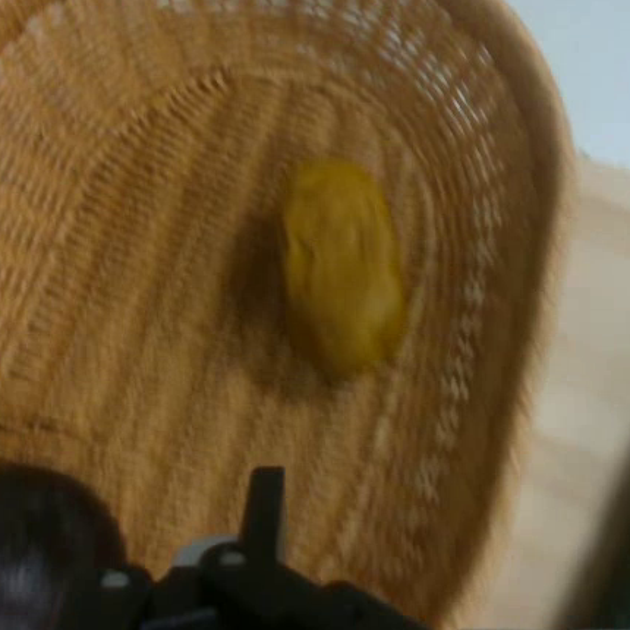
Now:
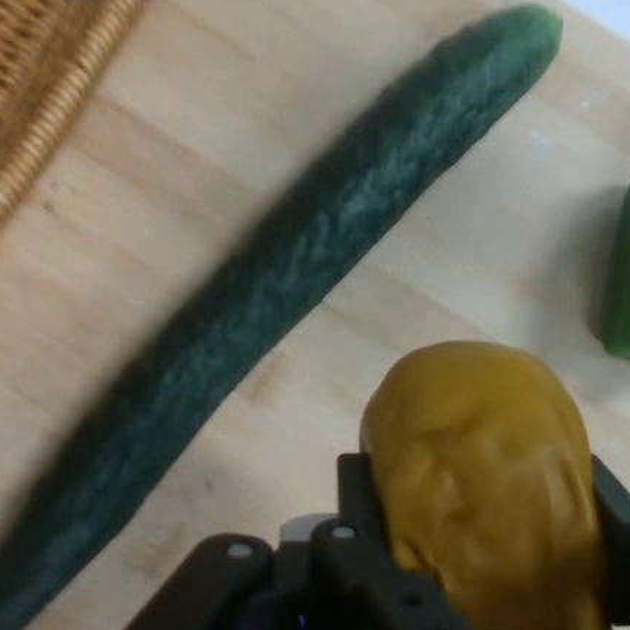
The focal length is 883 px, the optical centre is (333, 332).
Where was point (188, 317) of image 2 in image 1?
[615, 591]
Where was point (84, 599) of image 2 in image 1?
out of view
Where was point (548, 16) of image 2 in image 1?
out of view
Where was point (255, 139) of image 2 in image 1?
[603, 413]
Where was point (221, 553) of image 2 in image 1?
on the gripper
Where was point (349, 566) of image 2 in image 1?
on the gripper
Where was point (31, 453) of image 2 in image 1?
out of view
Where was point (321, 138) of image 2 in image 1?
out of view
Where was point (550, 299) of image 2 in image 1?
out of view
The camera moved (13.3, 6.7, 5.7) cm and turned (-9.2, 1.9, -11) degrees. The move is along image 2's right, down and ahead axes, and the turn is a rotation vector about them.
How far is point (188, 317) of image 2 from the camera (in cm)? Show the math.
Match in image 1: (615, 591)
Lens distortion: small
Corrected for the turn = (615, 591) rotated by (9.2, -1.9, 11) degrees = (535, 485)
Disparity in x = 535 - 188 = 347 px
Pixels from centre = 535 - 333 = 202 px
Depth = (focal length * move right - pixels from centre * move ahead) / disparity = (883 * 13.3 - 202 * 5.7) / 347 = (11743.9 - 1151.4) / 347 = 10592.5 / 347 = 30.5 cm
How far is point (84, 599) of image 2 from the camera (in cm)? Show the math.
Match in image 1: out of view, so can't triangulate
Depth by eye: about 31.4 cm
